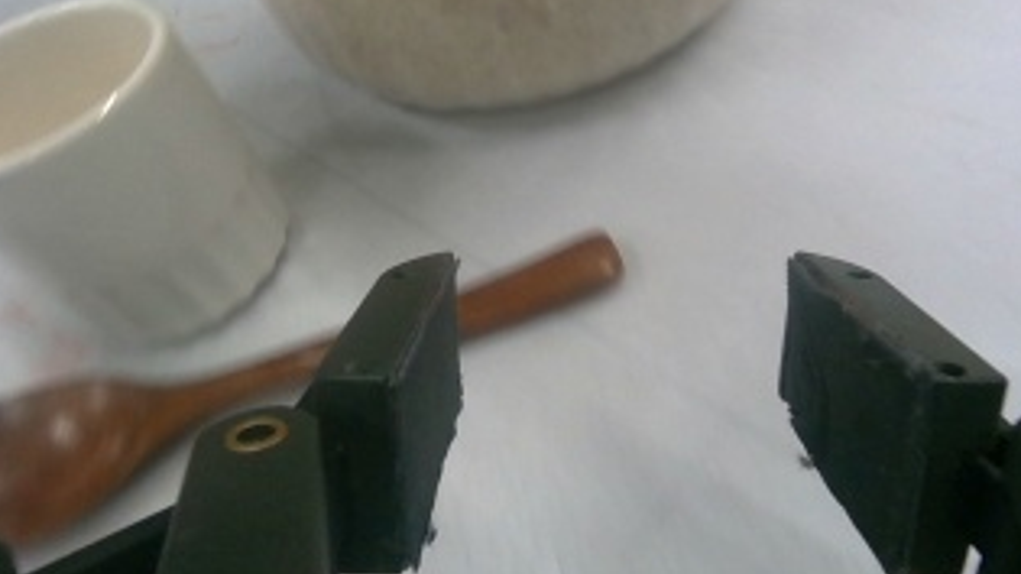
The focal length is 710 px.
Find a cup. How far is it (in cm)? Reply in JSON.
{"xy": [66, 141], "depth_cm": 13.9}
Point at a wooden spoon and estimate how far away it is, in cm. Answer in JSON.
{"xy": [8, 471], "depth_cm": 16.2}
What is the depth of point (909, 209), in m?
0.178
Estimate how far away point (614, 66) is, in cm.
20.3
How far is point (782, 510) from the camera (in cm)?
14.0
